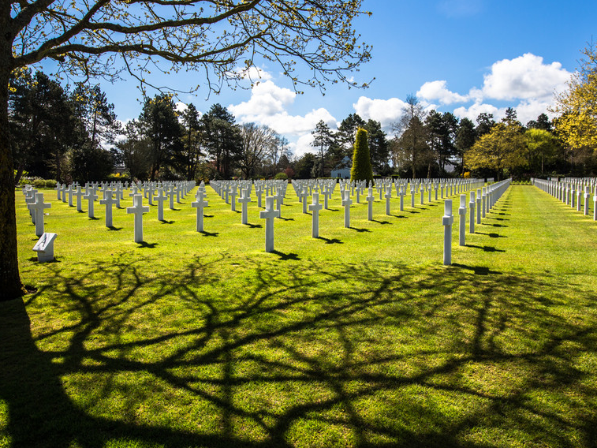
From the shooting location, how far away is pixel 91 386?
306 centimetres

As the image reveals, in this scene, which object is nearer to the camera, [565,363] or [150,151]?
[565,363]

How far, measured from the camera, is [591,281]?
18.0 ft

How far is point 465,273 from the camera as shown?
20.2 feet

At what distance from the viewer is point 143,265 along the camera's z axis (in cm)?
671

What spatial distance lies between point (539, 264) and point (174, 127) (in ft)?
193

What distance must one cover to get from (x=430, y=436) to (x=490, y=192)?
14769 millimetres

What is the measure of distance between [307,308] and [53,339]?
2.53 meters

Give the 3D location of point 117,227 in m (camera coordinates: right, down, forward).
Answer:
(-4.92, 0.08, 11.07)

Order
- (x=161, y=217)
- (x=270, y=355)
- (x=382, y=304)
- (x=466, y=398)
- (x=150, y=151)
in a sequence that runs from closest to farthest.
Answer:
1. (x=466, y=398)
2. (x=270, y=355)
3. (x=382, y=304)
4. (x=161, y=217)
5. (x=150, y=151)

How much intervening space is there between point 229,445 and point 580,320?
3726 mm

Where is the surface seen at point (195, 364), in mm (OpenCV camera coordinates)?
(-845, 1145, 3391)

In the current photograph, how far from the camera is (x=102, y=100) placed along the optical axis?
8803 millimetres

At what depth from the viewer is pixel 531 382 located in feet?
9.88

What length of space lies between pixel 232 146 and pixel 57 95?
3024 centimetres

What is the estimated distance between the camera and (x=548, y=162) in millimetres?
72390

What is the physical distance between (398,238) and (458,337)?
5711 millimetres

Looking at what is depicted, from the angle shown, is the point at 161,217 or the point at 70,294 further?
the point at 161,217

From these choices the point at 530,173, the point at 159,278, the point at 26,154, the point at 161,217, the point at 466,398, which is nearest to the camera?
the point at 466,398

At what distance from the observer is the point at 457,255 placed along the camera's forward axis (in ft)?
24.4

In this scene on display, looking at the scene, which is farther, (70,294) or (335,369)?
(70,294)

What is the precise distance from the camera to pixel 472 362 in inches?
131

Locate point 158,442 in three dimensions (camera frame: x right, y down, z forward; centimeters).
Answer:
(-81, 127, 244)
